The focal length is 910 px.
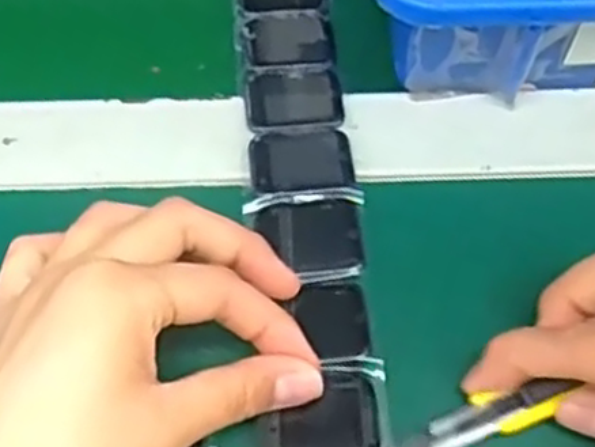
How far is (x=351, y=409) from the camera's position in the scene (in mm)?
309

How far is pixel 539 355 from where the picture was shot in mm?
293

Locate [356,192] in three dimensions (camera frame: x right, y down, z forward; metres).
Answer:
(0.022, -0.012, 0.341)

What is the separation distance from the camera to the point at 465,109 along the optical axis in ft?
1.22

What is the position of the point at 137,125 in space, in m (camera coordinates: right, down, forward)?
(-0.064, -0.039, 0.364)

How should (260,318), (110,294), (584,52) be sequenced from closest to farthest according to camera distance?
(110,294), (260,318), (584,52)

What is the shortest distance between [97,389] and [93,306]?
24mm

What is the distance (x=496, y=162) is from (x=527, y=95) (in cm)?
3.9

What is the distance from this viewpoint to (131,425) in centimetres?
26.8

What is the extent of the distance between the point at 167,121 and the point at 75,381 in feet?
0.45

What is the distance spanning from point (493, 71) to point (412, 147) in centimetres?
4.5

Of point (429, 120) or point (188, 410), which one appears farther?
point (429, 120)

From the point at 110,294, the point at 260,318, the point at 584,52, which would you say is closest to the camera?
the point at 110,294

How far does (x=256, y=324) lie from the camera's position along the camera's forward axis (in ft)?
0.99

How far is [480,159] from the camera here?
0.36m

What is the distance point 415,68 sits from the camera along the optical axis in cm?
36.0

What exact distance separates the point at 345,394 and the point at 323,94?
0.12 m

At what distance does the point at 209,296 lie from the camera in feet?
0.96

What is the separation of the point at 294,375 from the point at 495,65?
0.15 m

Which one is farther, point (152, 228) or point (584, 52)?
point (584, 52)

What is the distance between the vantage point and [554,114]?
0.37 meters

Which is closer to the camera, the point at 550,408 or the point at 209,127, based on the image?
the point at 550,408

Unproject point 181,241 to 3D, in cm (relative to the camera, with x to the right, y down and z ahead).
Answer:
(-4.0, 0.6, 31.0)
